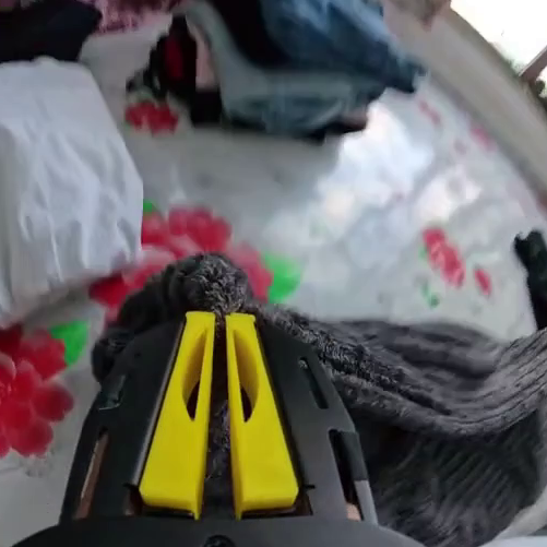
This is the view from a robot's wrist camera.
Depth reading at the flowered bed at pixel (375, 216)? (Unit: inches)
21.4 inches from the camera.

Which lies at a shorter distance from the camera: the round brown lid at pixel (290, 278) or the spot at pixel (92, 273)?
I can't tell, because I don't see any round brown lid.

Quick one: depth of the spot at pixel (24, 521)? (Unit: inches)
Somewhere near 5.8 inches.

